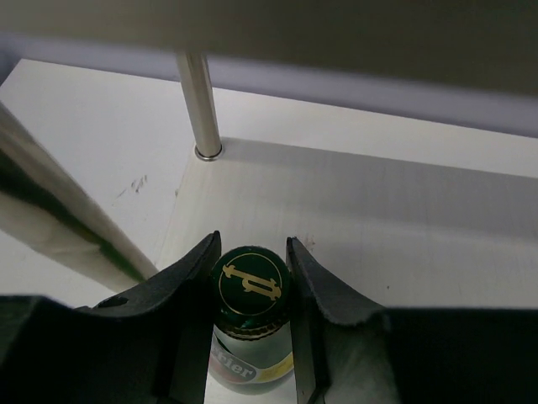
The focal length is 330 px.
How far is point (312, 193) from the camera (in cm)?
32.5
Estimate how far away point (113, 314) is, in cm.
6.1
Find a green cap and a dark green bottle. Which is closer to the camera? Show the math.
Green cap: at (250, 277), depth ≈ 12.0 cm
Dark green bottle: at (250, 358), depth ≈ 14.1 cm
Compare the depths: 12.0 < 14.1
Answer: green cap
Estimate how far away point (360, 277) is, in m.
0.288
